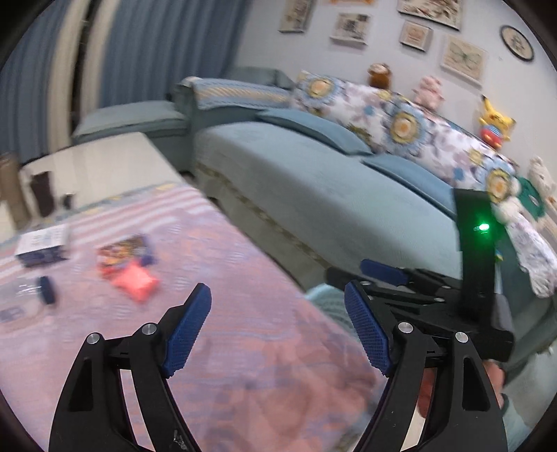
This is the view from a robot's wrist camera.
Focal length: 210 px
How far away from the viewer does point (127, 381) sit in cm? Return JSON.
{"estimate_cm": 14.5}
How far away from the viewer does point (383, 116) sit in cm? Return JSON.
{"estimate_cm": 92.9}
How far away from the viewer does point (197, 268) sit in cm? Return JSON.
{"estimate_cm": 30.3}
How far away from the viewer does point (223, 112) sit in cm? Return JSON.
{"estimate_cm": 102.7}
